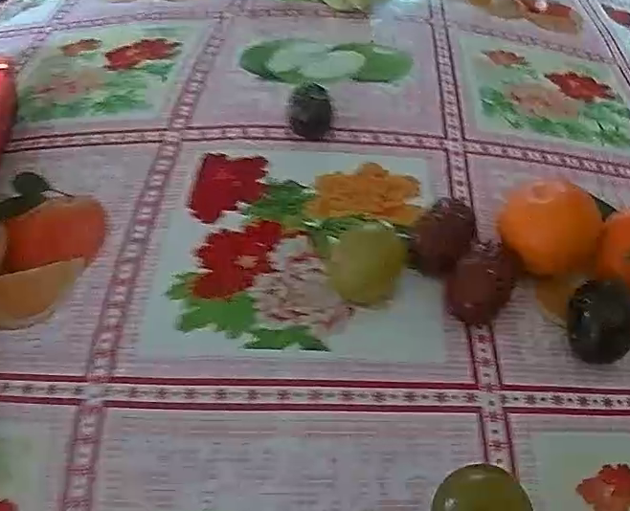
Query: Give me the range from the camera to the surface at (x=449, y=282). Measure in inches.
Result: roughly 7.3 in
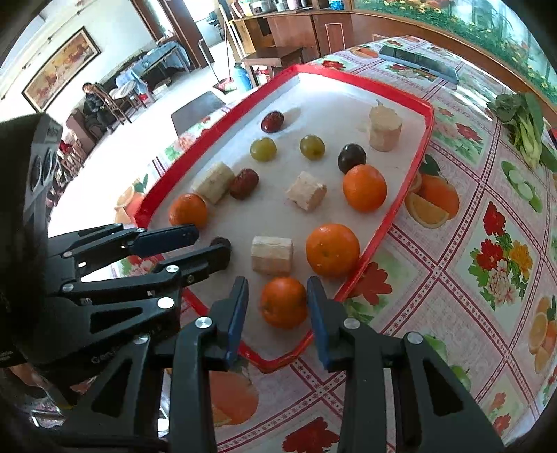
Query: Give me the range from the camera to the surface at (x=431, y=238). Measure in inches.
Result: roughly 5.5 in
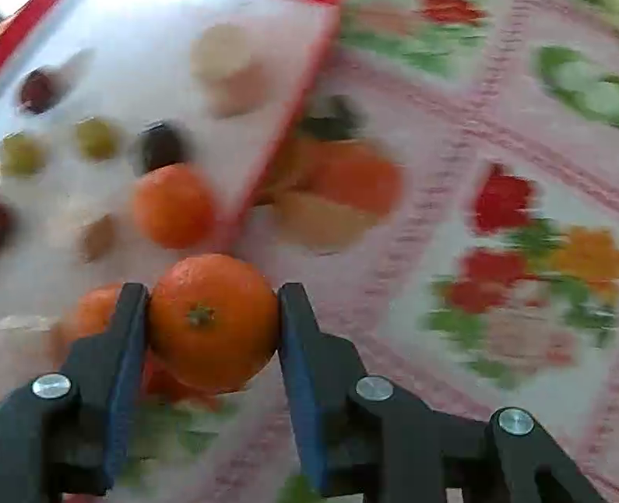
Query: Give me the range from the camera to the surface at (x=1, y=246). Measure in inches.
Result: roughly 8.2 in
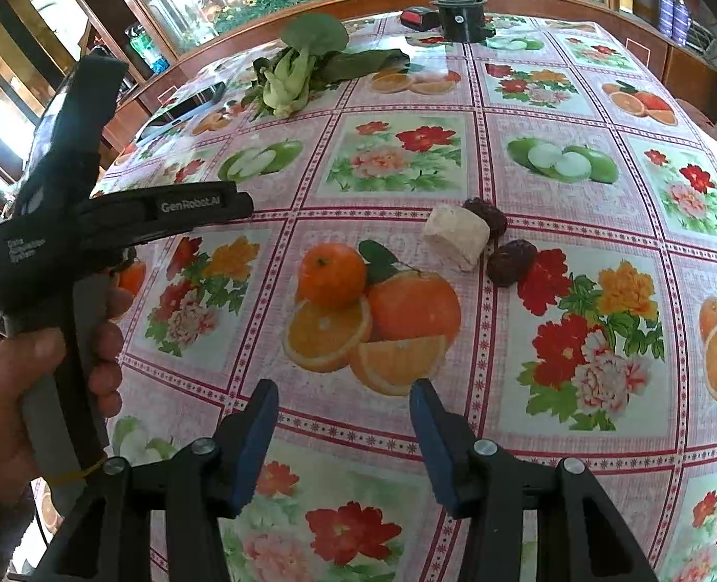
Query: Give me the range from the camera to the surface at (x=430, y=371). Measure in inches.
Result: roughly 5.4 in
